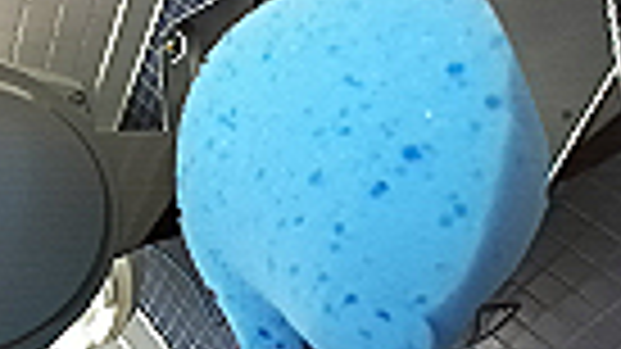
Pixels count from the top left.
Of the dark tiled floor @ x=600, y=278 and the surface at x=38, y=33, the more remote from the camera is the surface at x=38, y=33.
The camera's distance to the surface at x=197, y=319 is greater than its distance to the surface at x=120, y=283 by 16.3 in.
From the lens, the surface at x=587, y=106 is about 16.0 in away.
The picture puts the surface at x=201, y=20 at a depth of 26.3 in.
The distance from the camera to the surface at x=52, y=165 comes out to 6.5 in.
